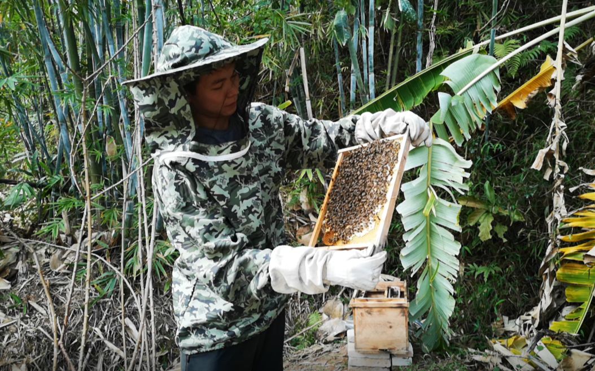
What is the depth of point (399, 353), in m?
3.877
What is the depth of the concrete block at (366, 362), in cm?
390.0
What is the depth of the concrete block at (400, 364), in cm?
390.2
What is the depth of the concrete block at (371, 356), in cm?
393.4
